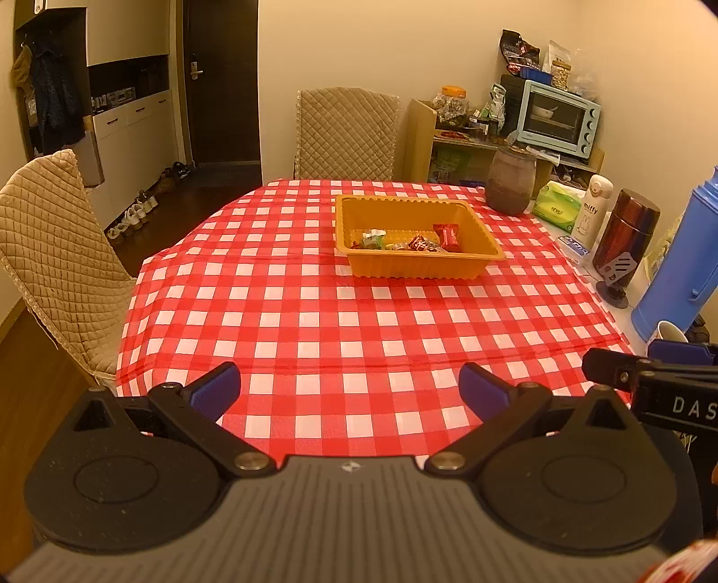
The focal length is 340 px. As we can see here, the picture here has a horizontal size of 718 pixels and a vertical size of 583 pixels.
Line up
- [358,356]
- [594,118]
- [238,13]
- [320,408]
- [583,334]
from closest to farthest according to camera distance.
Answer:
1. [320,408]
2. [358,356]
3. [583,334]
4. [594,118]
5. [238,13]

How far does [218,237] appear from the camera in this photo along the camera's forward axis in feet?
2.038

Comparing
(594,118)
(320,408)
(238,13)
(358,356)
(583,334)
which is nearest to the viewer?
(320,408)

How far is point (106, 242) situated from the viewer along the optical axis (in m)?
0.882

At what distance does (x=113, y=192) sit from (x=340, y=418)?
8.095 ft

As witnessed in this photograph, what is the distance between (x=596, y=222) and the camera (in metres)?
0.622

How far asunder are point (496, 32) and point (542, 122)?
0.529 metres

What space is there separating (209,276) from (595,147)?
1715mm

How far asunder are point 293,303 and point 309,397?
164 millimetres

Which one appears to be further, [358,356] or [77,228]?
[77,228]

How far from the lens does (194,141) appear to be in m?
2.949

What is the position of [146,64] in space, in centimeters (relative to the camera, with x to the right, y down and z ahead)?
(-177.1, -190.9, 204.2)

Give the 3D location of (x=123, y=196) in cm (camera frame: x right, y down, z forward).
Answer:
(-173.3, -66.4, 206.7)

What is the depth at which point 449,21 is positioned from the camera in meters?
1.172

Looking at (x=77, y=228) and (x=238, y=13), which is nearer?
(x=77, y=228)

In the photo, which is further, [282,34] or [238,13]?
[238,13]

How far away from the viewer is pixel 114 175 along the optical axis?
1.910 m

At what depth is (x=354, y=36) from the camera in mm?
1233

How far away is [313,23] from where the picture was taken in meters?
1.184

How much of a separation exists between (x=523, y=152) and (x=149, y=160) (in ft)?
9.221

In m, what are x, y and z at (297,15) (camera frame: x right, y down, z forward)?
(-0.240, -1.228, 1.154)

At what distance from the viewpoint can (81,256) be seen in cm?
76.7

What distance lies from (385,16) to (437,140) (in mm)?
690
